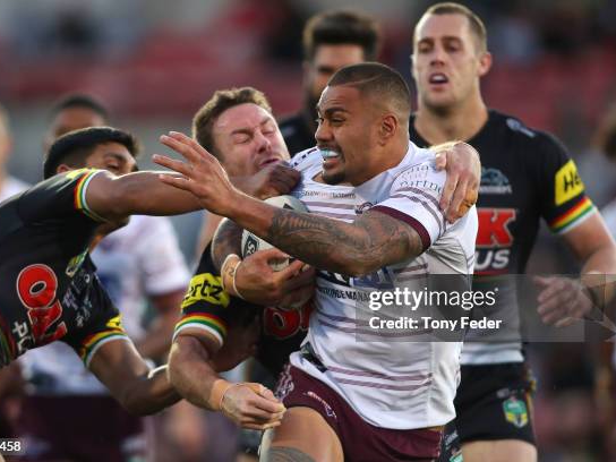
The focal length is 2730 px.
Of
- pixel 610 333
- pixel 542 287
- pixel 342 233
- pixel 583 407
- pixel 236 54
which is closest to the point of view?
pixel 342 233

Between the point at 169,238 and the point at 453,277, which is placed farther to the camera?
the point at 169,238

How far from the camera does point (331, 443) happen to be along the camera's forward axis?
10.5 meters

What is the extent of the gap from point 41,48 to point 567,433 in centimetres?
1627

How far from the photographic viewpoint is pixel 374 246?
1004cm

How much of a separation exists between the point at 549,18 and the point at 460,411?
80.5ft

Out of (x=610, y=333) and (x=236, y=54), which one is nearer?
(x=610, y=333)

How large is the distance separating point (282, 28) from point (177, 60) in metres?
2.50

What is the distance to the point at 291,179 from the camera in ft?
36.9

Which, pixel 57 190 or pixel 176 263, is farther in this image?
pixel 176 263

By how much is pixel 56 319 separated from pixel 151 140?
25.7 meters

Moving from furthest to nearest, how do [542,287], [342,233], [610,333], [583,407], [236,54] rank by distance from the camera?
[236,54], [583,407], [610,333], [542,287], [342,233]

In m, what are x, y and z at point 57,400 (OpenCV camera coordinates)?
(-1.61, 1.09, 17.52)

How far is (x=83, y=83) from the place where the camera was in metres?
38.5

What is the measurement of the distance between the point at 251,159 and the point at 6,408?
5676 mm

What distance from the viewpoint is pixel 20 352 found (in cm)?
1184

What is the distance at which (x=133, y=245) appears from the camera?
1743cm

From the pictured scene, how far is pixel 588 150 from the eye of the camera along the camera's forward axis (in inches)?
1264

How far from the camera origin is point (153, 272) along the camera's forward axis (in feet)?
57.6

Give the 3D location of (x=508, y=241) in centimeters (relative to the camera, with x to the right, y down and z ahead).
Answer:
(103, 6, 1397)

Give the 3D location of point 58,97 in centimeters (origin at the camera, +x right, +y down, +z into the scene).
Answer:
(-352, -188, 3845)

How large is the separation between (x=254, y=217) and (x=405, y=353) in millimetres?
1145

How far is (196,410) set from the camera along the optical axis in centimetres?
2489
